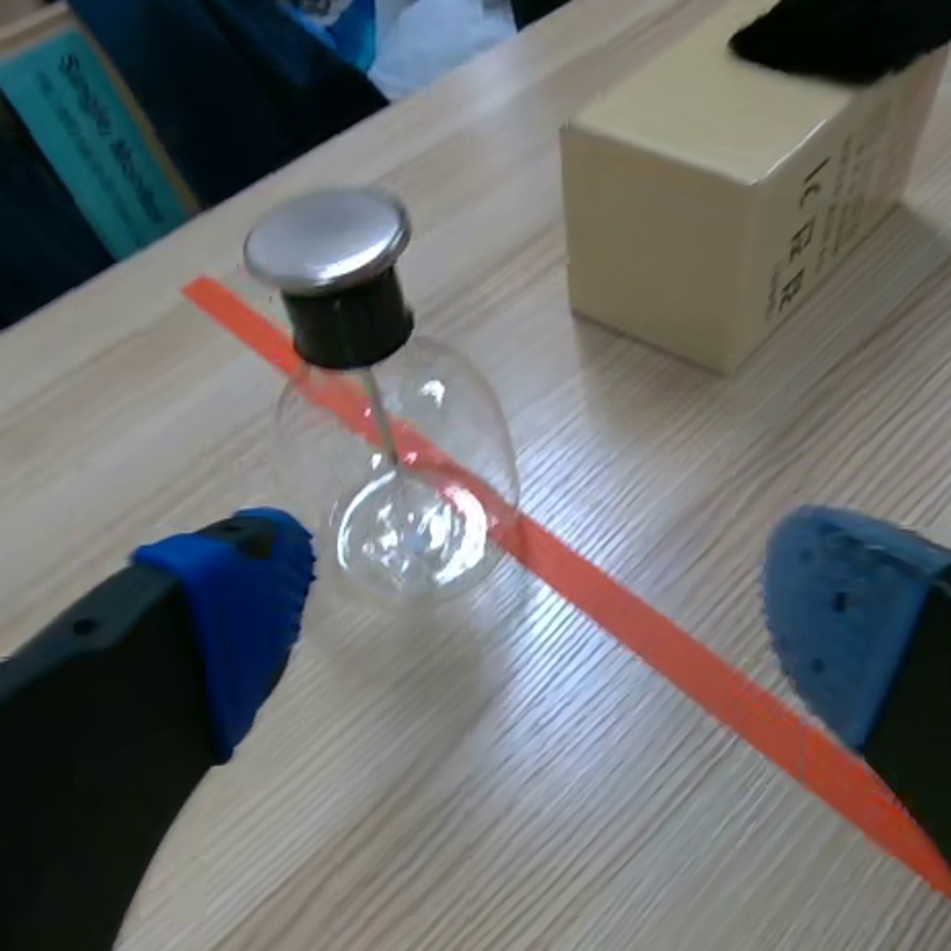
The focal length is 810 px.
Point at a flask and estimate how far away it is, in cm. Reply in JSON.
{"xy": [394, 453], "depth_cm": 28.6}
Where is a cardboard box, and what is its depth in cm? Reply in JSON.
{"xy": [723, 180], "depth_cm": 31.0}
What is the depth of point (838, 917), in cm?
24.5
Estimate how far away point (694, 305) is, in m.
0.36
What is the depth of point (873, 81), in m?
0.33
